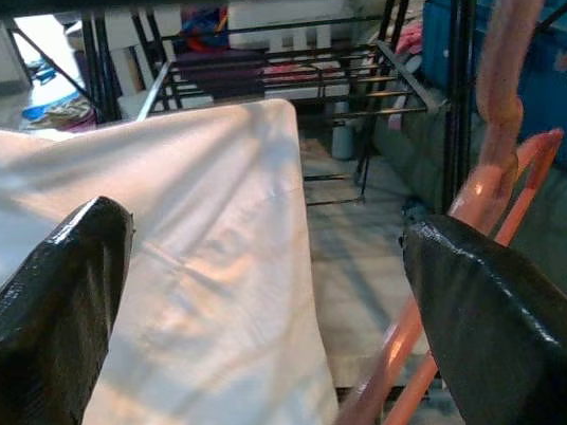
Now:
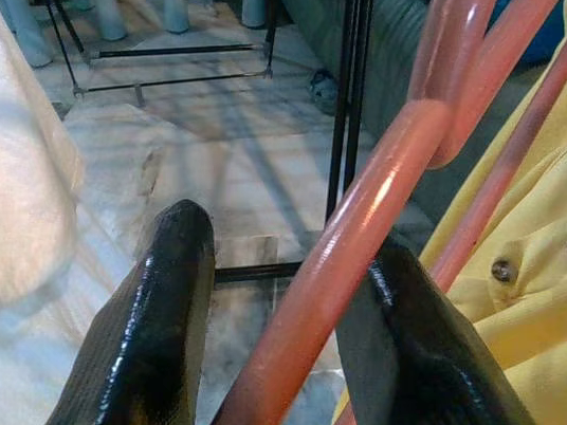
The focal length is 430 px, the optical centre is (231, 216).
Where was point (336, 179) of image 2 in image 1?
hidden
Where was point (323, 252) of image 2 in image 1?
moved
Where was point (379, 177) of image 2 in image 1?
moved
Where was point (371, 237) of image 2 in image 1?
moved
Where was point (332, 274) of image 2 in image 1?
moved
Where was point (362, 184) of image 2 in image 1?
moved
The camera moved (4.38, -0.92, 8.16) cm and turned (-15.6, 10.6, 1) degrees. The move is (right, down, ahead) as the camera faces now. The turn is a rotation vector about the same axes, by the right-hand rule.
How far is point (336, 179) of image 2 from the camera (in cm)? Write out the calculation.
In image 1: hidden, so can't triangulate
Depth by eye ~ 77.8 cm
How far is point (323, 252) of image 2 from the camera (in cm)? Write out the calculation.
In image 1: it moved, so can't triangulate
Depth by eye ~ 6.7 cm
